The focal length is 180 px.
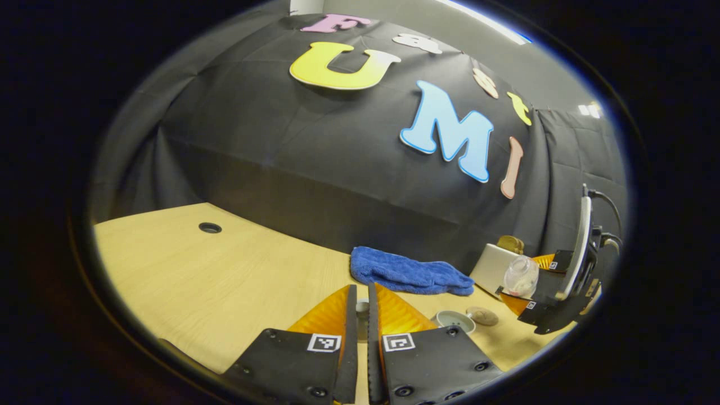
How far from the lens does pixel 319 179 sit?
0.46 metres

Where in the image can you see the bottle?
[520, 275]

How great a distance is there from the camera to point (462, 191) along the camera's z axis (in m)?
0.52

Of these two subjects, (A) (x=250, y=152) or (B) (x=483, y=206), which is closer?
(A) (x=250, y=152)

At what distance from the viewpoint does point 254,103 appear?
0.40m

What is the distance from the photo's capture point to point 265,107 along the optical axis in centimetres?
40.9

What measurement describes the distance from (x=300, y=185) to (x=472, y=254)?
643 millimetres

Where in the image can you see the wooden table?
(214, 281)

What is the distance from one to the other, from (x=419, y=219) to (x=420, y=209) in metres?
0.03

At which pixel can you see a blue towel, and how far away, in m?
[410, 273], 0.390 m

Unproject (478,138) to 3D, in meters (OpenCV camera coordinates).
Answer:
(0.434, -0.288, 0.514)

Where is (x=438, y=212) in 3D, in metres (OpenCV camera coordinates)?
(0.240, 0.019, 0.519)

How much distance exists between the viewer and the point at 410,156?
1.610 ft

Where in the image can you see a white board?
(490,265)

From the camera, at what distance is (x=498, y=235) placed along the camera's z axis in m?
0.56

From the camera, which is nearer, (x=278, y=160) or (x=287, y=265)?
(x=287, y=265)

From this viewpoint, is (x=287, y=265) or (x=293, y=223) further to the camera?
(x=293, y=223)

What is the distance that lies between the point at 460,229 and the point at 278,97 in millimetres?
762

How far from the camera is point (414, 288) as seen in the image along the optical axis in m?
0.35

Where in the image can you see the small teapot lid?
(363, 308)

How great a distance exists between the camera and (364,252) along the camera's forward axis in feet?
1.49

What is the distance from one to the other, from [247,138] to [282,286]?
46.2 centimetres

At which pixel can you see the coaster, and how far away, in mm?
(482,316), 247 mm
